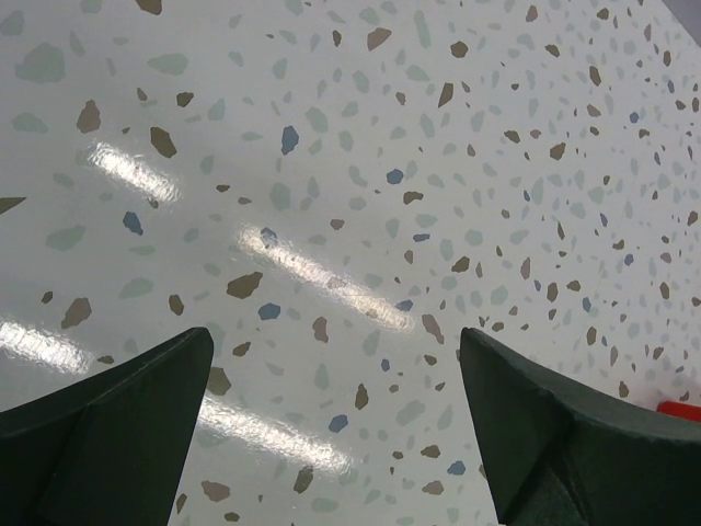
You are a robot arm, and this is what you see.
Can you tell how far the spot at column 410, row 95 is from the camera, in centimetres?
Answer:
Close to 35.0 centimetres.
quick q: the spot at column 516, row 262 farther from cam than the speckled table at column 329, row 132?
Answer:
Yes
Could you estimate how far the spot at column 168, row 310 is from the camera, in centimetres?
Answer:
About 27.4 centimetres from the camera.
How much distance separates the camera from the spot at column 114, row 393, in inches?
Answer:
It's 3.5 inches away.
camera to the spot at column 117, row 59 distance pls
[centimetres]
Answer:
26.5 centimetres, roughly.
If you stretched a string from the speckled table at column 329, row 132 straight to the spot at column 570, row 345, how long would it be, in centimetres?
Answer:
Best guess: 30.9 centimetres.
